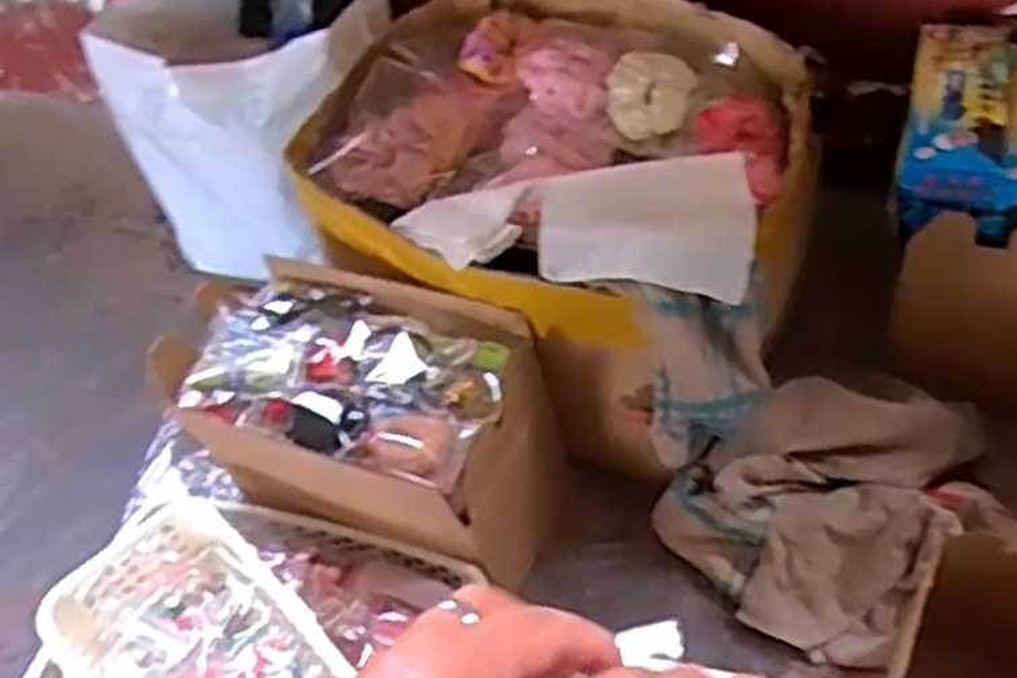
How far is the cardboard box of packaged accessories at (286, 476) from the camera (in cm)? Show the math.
Opposite edges: (149, 349), (564, 494)
Real size ≈ 33.5 cm
Apparent size = √((564 - 149)² + (494 - 349)²) = 440 px
Focal length ≈ 1050 px
Depth = focal length × real size / apparent size = 1050 × 33.5 / 440 = 79.9 cm
